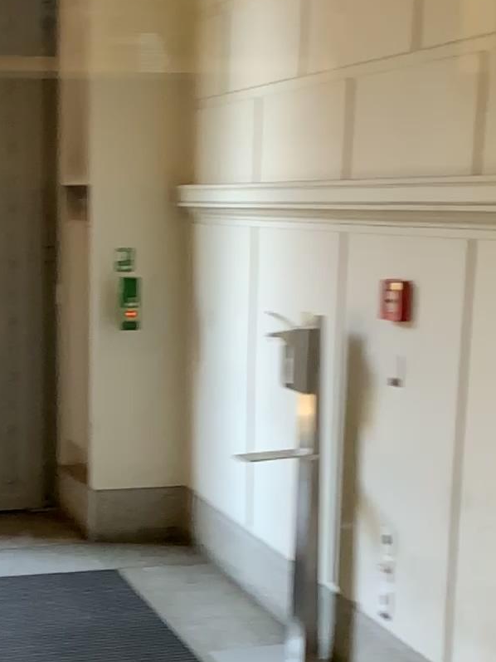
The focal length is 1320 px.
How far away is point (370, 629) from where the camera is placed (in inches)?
180

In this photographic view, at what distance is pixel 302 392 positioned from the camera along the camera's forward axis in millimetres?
4961

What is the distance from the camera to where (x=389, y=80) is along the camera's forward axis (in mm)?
4399

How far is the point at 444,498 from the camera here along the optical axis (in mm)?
4102

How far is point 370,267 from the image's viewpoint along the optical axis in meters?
4.56
